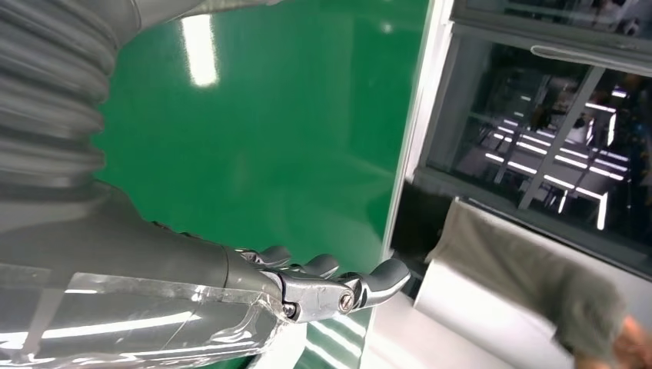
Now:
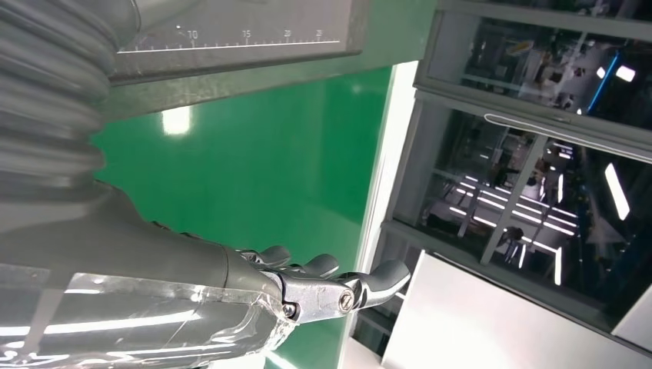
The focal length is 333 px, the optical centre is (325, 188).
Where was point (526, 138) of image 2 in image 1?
[575, 77]
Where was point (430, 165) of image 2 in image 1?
[467, 109]
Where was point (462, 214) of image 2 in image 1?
[499, 161]
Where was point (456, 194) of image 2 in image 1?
[493, 140]
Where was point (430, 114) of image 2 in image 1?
[468, 51]
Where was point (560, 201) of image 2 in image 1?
[610, 143]
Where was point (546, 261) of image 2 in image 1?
[589, 207]
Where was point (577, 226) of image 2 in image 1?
[627, 170]
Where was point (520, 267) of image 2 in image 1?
[559, 212]
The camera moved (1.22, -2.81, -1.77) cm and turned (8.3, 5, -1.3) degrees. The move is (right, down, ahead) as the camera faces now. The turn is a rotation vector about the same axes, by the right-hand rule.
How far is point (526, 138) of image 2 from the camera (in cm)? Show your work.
In image 1: (575, 77)
Lens distortion: small
Corrected for the turn = (575, 77) rotated by (-8.3, -5, 1.3) degrees = (527, 138)
Disparity in x = 527 − 526 = 1 px, too small to triangulate
Estimated depth ≈ 249.0 cm
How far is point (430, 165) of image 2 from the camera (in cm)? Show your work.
In image 1: (467, 109)
Lens distortion: small
Corrected for the turn = (467, 109) rotated by (-8.3, -5, 1.3) degrees = (432, 163)
Disparity in x = 432 − 430 = 2 px, too small to triangulate
Estimated depth ≈ 287.9 cm
